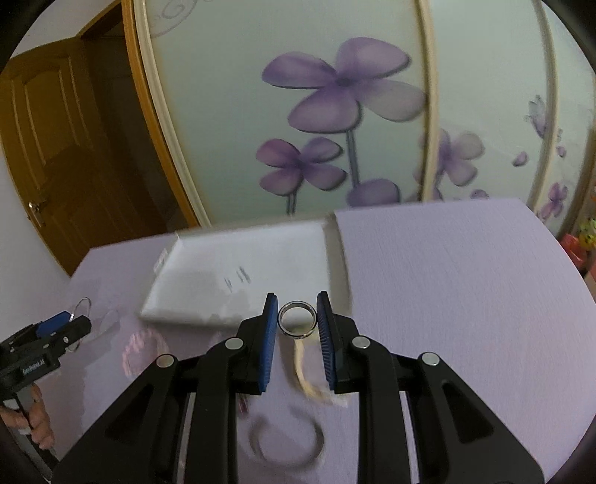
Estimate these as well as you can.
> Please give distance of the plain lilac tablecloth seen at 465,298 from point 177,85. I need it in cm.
82.1
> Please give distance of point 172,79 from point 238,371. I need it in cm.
75.2
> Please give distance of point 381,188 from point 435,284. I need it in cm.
54.3
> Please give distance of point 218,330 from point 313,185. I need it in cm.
57.7
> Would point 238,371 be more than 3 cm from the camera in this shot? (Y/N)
Y
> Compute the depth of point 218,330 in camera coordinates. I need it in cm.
24.9
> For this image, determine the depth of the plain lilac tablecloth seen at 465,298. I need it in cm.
22.4
